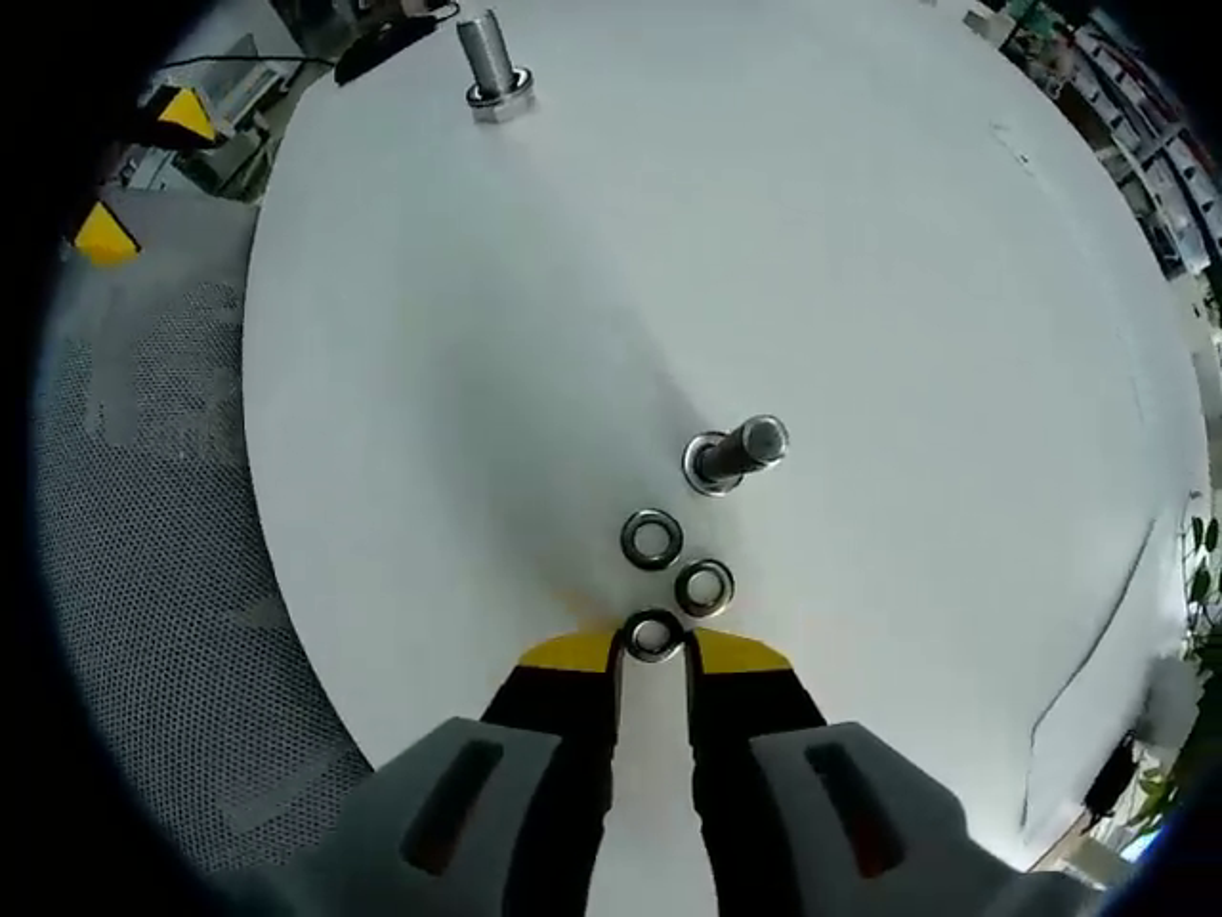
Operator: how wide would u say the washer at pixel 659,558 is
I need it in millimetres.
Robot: ~19 mm
